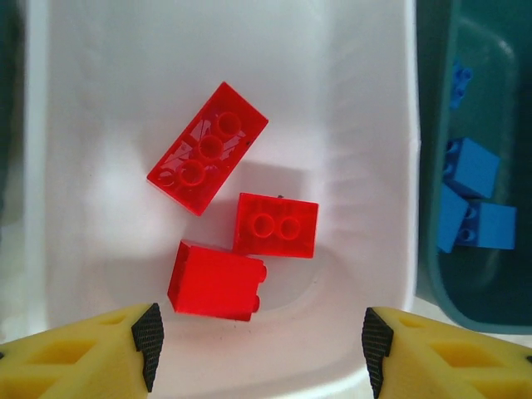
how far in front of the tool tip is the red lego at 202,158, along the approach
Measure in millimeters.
88 mm

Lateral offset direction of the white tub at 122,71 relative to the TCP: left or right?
Left

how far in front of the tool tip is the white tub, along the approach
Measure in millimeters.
112 mm

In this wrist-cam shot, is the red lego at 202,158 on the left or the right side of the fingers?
Left

